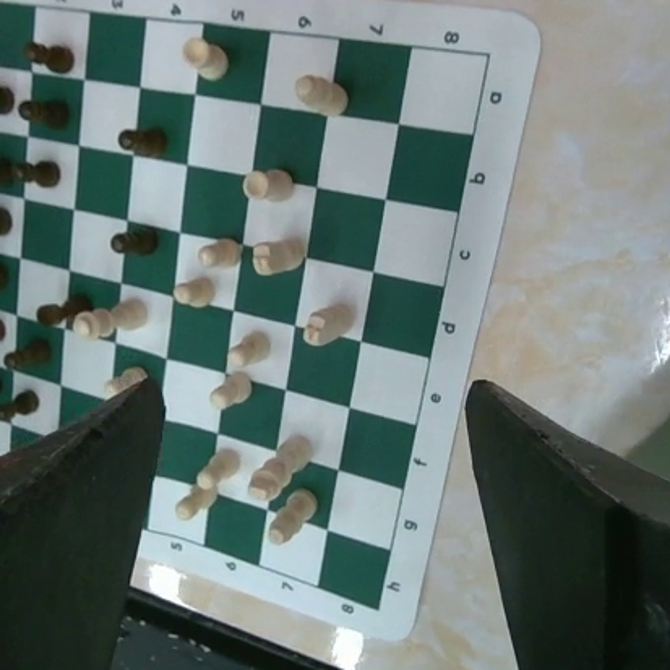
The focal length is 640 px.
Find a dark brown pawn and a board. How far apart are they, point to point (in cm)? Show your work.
Dark brown pawn: pixel (59, 59), depth ≈ 35.0 cm
Board: pixel (398, 205), depth ≈ 31.5 cm
Gap across the image ≈ 20.4 cm
Depth gap = 35.0 − 31.5 = 3.5 cm
Distance = √(gap across the image² + depth gap²) = √(20.4² + 3.5²) = 20.7 cm
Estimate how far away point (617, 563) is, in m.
0.07
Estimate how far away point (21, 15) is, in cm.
36.4
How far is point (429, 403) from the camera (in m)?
0.33
